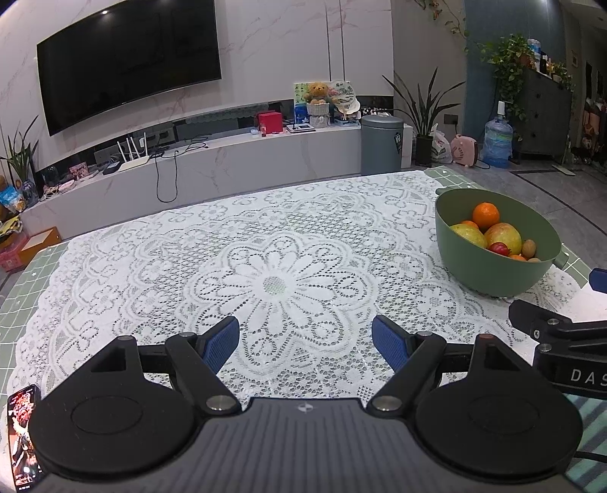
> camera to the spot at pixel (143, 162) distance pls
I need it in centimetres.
~141.4 cm.
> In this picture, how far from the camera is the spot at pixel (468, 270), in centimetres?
~30.0 cm.
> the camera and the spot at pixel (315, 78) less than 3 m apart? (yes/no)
Yes.
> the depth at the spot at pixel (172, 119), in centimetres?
~150.8 cm.
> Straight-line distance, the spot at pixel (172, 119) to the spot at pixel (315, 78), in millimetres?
~963 mm.
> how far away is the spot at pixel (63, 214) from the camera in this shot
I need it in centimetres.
~133.3 cm.
